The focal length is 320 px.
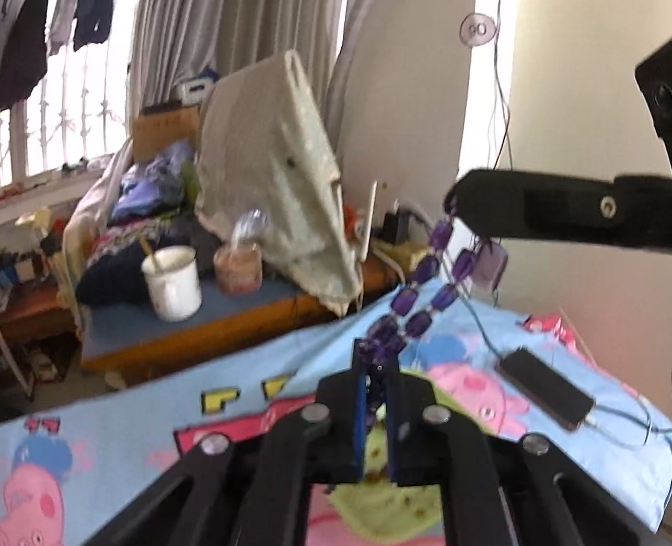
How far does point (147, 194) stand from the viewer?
0.967 metres

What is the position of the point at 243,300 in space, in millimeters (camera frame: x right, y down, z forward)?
(-155, 46, 524)

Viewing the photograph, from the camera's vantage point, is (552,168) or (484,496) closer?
(484,496)

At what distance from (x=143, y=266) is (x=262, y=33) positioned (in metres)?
1.529

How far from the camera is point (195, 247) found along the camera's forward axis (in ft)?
2.184

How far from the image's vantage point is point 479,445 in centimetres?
6.0

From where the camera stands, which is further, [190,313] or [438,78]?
[438,78]

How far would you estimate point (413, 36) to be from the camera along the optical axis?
1.798 feet

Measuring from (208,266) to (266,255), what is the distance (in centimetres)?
12.9

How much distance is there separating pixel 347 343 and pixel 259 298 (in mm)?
166

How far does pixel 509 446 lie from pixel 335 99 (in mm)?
889

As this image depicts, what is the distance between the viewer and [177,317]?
1.507ft

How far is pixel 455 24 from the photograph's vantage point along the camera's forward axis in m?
0.457

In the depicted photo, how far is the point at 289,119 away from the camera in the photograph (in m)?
0.451

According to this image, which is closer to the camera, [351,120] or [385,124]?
[385,124]

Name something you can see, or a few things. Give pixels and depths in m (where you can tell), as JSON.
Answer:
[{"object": "purple bead strand", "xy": [404, 300]}, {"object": "green tray", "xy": [394, 515], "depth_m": 0.241}, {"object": "cartoon sheet", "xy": [106, 448]}]

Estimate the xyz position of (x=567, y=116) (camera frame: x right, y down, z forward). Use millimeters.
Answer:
(433, -307, 446)

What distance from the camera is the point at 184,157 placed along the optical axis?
1.038 metres
